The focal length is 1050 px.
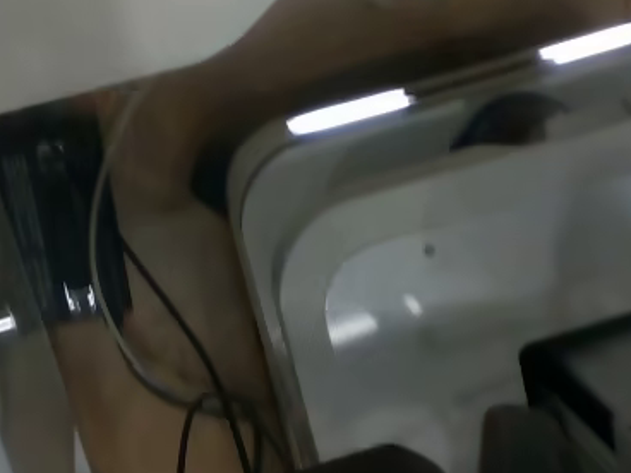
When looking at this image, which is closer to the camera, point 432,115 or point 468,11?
point 432,115

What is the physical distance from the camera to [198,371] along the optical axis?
138.2cm

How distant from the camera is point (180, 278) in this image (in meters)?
1.35

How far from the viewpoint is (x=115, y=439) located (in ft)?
4.55

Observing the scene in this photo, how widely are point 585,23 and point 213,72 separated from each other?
49.6 cm

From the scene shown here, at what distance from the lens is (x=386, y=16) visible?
1327 mm

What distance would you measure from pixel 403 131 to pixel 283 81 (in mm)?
385

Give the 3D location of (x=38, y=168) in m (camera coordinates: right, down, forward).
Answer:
(-0.323, -0.079, 1.223)

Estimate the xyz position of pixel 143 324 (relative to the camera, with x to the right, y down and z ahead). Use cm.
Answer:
(-22.1, 11.4, 134.3)

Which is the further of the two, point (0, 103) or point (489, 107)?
point (489, 107)

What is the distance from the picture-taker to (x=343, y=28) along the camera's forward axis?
1317 mm

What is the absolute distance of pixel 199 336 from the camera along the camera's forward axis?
138.3 cm

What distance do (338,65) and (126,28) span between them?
965 mm

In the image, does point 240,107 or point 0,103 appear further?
point 240,107

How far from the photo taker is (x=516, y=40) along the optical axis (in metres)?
1.38

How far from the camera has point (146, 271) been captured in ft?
4.37

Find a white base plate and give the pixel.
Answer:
(508,263)

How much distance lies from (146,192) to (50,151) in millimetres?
135
